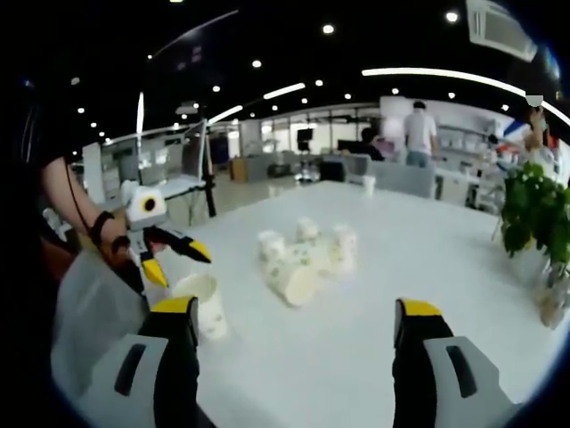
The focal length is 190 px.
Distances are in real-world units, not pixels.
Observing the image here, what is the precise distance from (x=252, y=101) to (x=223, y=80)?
57.97 inches

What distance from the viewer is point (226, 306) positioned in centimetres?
29.8

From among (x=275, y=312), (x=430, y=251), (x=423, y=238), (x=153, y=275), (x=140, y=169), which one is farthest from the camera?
(x=140, y=169)

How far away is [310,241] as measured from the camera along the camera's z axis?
392 millimetres

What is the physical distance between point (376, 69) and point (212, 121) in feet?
16.057

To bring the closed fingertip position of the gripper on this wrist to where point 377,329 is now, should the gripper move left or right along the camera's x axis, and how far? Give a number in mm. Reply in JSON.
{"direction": "right", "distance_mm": 116}

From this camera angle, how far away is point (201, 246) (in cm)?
25.7

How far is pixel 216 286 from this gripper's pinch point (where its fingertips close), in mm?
171

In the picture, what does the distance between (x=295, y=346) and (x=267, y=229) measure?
416 mm

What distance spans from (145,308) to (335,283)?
0.403 meters

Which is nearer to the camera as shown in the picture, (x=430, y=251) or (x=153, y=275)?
(x=153, y=275)

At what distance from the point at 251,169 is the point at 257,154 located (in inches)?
23.37

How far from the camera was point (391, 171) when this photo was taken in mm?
1030

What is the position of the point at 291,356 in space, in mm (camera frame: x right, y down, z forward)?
(-4, 190, 208)

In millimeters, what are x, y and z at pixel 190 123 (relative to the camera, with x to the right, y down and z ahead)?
(-3333, -2980, 4810)

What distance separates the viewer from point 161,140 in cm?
434.7

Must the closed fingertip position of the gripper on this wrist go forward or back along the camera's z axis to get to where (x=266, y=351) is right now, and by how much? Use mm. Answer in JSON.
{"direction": "forward", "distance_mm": 88}

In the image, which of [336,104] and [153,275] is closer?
[153,275]

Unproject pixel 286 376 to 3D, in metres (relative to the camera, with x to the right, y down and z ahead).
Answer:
(-0.011, 0.203, 0.177)

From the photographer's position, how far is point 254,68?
2868 mm

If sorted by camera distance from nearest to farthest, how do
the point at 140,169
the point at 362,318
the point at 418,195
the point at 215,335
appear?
the point at 215,335
the point at 362,318
the point at 418,195
the point at 140,169

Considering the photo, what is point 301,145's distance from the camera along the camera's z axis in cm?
482.4

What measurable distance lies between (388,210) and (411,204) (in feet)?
0.603

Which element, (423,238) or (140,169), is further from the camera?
(140,169)

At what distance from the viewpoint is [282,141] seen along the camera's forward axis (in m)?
5.572

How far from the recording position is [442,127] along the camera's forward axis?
10.464 ft

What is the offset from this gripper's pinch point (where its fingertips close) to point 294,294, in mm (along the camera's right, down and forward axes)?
(-12, 73, 167)
